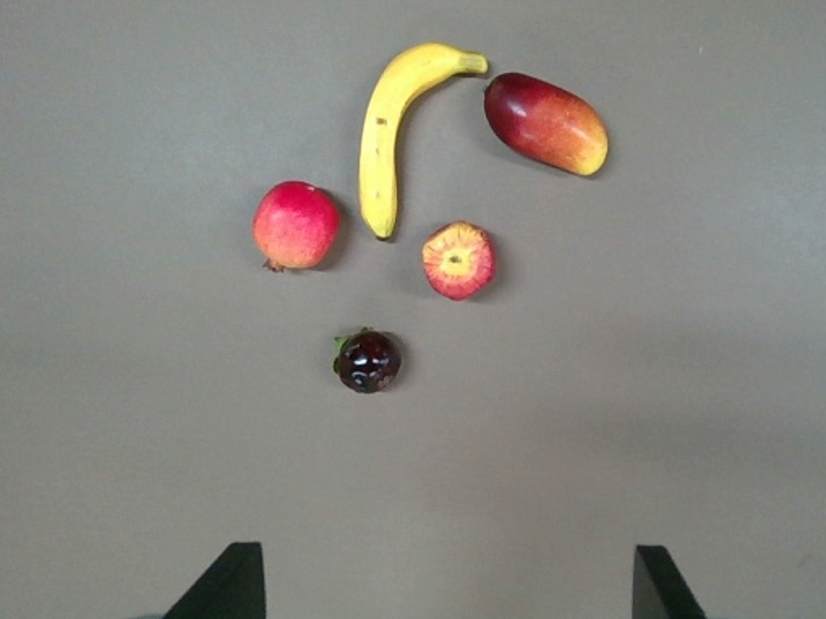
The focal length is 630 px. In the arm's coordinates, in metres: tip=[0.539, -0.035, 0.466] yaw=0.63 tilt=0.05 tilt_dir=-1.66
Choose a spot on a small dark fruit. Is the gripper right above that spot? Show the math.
Small dark fruit: at (365, 365)
Where the gripper would land: (493, 343)
Offset right in the picture ≈ -0.120 m
Offset up in the picture ≈ -0.012 m
Picture right, in the arm's axes = (cos(yaw), sin(yaw)) = (cos(0.63), sin(0.63)) = (0.808, 0.589)
Picture up, in the arm's axes = (-sin(yaw), cos(yaw)) = (-0.589, 0.808)
Move = offset right * picture right + offset up * picture up = -0.120 * (0.808, 0.589) + (-0.012) * (-0.589, 0.808) = (-0.090, -0.080) m
New position = tip + move = (0.539, -0.035) + (-0.090, -0.080) = (0.449, -0.115) m
Length of the move = sqrt((-0.090)^2 + (-0.080)^2) = 0.120 m
Lined up (within 0.02 m)? 0.120 >= 0.02, so no
